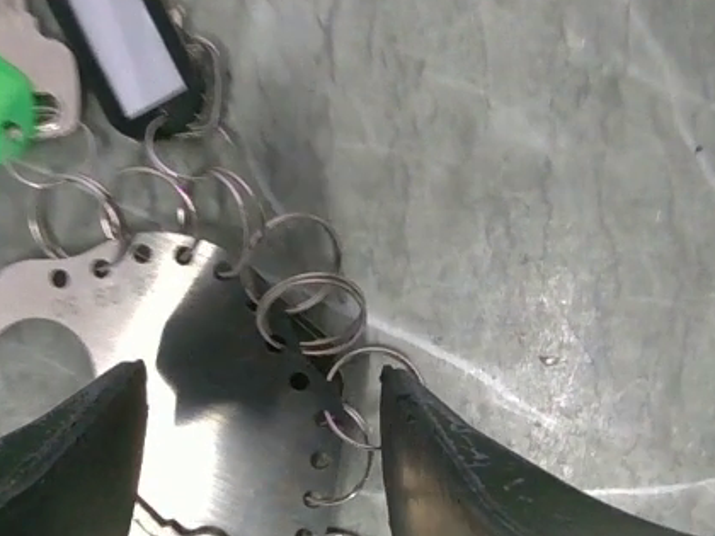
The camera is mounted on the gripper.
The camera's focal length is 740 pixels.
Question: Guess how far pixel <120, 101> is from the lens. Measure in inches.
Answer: It's 5.9 in away.

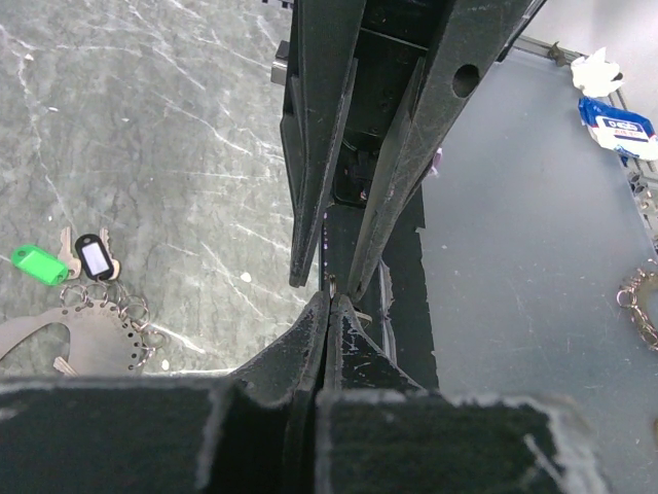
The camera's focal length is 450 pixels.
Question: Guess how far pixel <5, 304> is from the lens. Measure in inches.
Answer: It's 14.6 in away.

